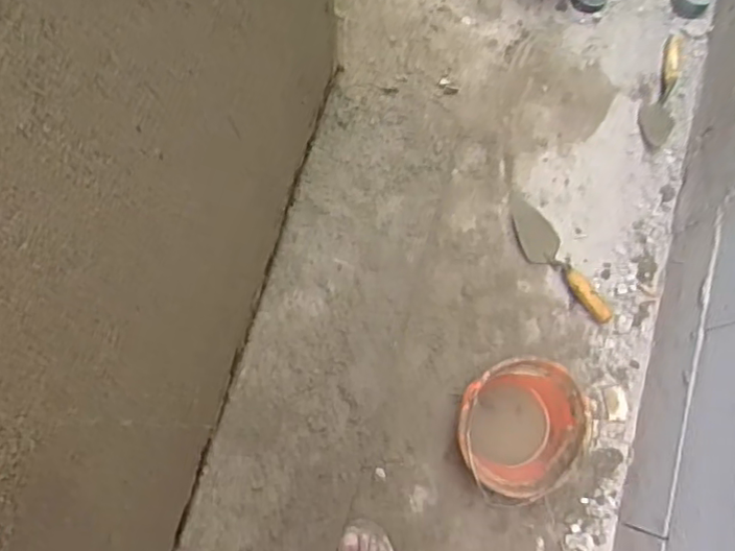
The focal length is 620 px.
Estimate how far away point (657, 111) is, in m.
1.417
